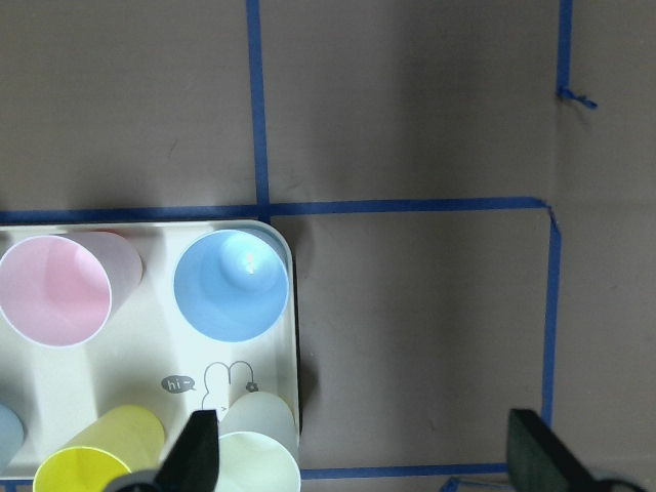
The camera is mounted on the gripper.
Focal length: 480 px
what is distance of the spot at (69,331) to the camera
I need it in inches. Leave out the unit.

13.0

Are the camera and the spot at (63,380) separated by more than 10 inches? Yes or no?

yes

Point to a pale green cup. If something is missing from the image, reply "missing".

(256,456)

